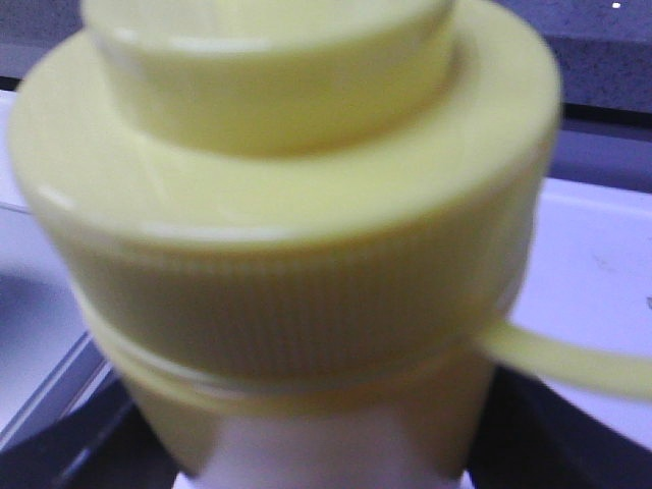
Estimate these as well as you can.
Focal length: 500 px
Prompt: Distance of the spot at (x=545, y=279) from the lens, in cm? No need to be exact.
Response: 27 cm

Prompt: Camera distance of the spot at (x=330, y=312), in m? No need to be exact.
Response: 0.06 m

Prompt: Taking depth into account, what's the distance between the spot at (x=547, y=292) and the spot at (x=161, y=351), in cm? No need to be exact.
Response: 25 cm

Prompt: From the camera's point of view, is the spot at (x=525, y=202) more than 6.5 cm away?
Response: yes

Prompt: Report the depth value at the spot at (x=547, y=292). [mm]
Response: 267 mm

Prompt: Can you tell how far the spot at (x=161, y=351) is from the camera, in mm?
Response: 63 mm

